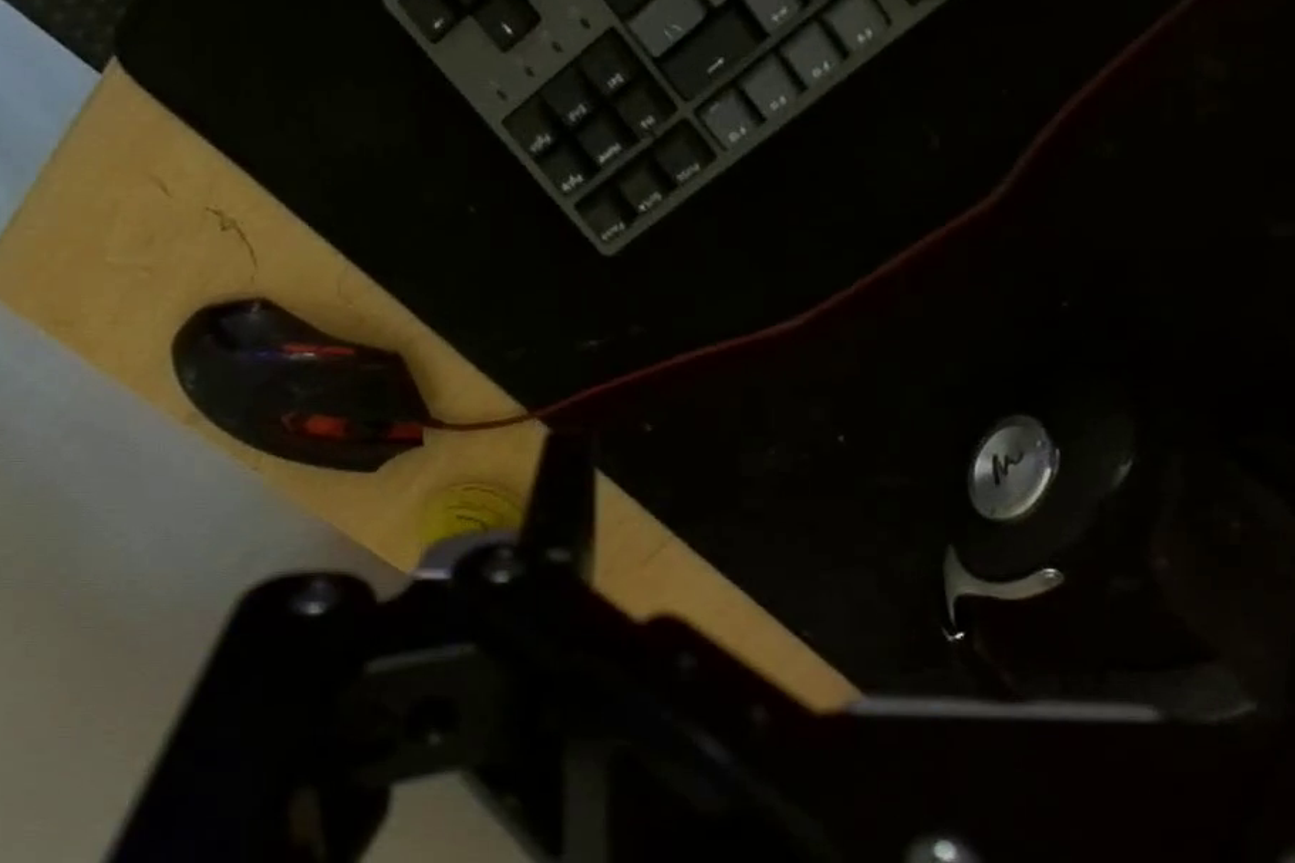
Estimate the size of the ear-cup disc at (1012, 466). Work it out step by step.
Physical size: about 4.5 cm
Edge pixels: (985, 519), (1037, 421)
Apparent size = sqrt((1037 - 985)^2 + (519 - 421)^2) = 111 px
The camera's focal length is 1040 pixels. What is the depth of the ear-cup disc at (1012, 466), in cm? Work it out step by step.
Depth = focal length * physical size / apparent size = 1040 * 4.5 / 111 = 42.2 cm
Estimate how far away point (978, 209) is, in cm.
43.6
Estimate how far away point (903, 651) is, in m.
0.571
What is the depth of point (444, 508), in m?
0.515
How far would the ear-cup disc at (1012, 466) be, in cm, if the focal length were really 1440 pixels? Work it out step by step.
Depth = focal length * physical size / apparent size = 1440 * 4.5 / 111 = 58.4 cm
